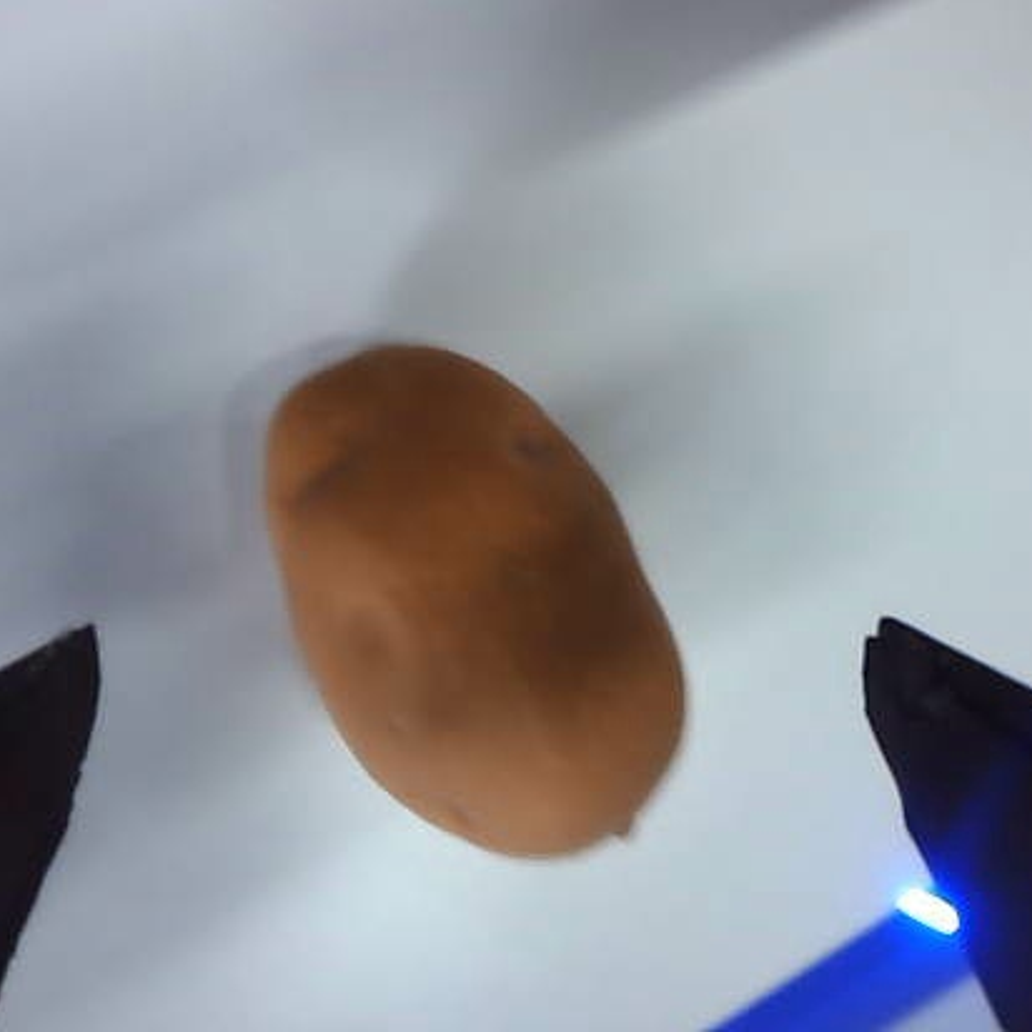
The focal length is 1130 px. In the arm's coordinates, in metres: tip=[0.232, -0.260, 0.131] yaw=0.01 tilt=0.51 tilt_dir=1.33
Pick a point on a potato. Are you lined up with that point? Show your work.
Potato: pixel (472, 597)
Spot straight below the gripper: (457, 648)
Offset right in the picture ≈ 0.002 m
Offset up in the picture ≈ 0.007 m
Picture right, in the arm's axes = (cos(yaw), sin(yaw)) = (cos(0.01), sin(0.01)) = (1.000, 0.010)
Picture up, in the arm's axes = (-sin(yaw), cos(yaw)) = (-0.010, 1.000)
Move = offset right · picture right + offset up · picture up = 0.002 · (1.000, 0.010) + 0.007 · (-0.010, 1.000) = (0.002, 0.007) m
Goal = tip + move = (0.232, -0.260) + (0.002, 0.007) = (0.234, -0.253) m
Length of the move = √(0.002² + 0.007²) = 0.007 m
Lined up (within 0.02 m)? 0.007 < 0.02, so yes
